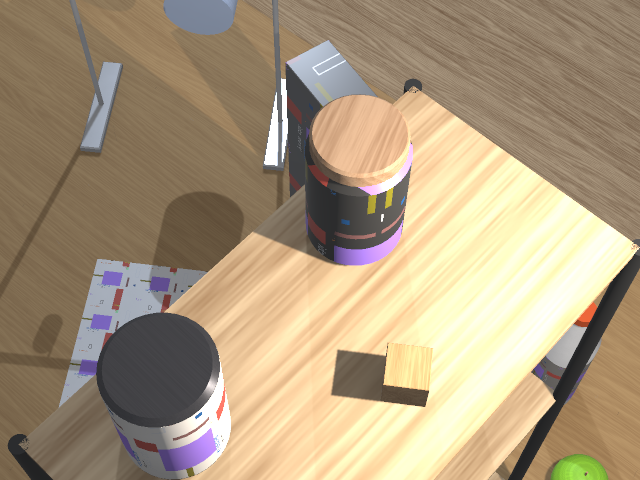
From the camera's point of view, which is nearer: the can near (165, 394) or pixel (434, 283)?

can near (165, 394)

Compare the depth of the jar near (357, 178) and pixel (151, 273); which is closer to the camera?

jar near (357, 178)

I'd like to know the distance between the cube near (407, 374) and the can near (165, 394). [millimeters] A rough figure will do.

176

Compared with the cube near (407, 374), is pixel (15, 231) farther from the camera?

yep

